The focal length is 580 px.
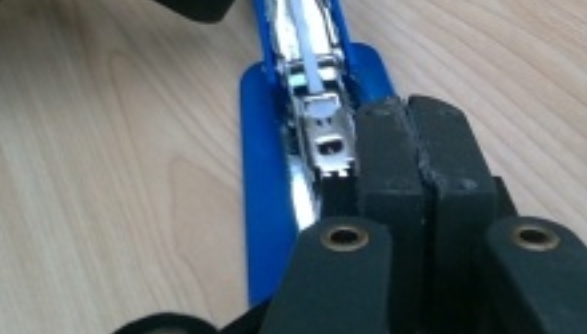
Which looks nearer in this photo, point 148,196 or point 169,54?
point 148,196

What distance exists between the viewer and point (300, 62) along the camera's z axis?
0.541ft

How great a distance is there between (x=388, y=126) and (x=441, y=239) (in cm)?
2.4

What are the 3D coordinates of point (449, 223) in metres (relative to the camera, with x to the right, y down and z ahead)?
(0.021, 0.007, 0.076)

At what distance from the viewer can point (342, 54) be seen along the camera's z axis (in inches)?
6.51

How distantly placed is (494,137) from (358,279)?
13.0 centimetres

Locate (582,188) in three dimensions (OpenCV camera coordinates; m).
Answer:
(0.086, 0.007, 0.164)

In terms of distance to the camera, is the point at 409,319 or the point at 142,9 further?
the point at 142,9

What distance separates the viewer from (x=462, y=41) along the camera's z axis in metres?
0.20

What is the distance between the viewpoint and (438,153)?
0.08m

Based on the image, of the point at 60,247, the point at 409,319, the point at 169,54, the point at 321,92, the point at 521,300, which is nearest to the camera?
the point at 521,300

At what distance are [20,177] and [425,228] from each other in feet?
0.52

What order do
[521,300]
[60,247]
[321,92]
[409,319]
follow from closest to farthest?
[521,300]
[409,319]
[321,92]
[60,247]

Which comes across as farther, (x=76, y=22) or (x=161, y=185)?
(x=76, y=22)

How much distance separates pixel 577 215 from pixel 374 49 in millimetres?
82

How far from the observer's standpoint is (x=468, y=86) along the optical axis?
0.625ft

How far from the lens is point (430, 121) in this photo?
0.09 meters

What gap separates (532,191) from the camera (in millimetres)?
167

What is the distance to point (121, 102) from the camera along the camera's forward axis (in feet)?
0.69

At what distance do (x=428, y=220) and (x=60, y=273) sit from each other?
0.433 ft

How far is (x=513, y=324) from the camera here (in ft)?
0.20

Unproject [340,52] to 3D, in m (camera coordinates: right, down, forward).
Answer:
(0.014, -0.033, 0.165)

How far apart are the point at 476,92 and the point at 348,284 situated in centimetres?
14.3
